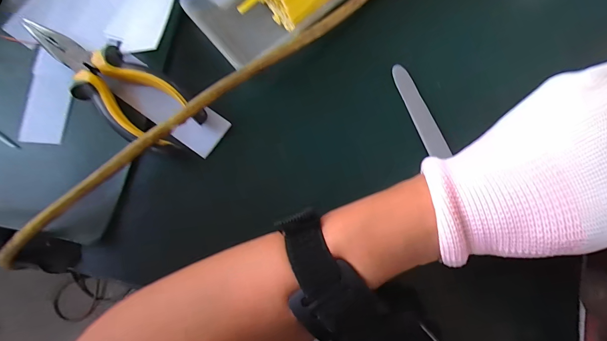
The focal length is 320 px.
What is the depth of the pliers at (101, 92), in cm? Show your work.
Opposite edges: (23, 19), (187, 103)
Real size across the line of sight ~ 13.7 cm
Size in pixels = sqrt((187 - 23)**2 + (103 - 19)**2) = 184 px
Depth = focal length * real size / size in pixels = 320 * 13.7 / 184 = 23.8 cm
